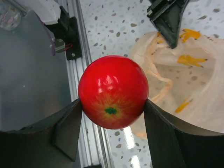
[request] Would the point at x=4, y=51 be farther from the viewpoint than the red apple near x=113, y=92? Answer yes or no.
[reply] Yes.
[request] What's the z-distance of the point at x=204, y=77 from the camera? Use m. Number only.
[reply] 0.423
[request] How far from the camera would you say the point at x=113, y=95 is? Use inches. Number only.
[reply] 4.7
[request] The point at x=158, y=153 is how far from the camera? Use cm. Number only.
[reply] 9.7
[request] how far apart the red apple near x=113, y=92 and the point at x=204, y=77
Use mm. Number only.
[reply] 414
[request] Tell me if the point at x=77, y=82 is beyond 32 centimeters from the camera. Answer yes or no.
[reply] Yes.
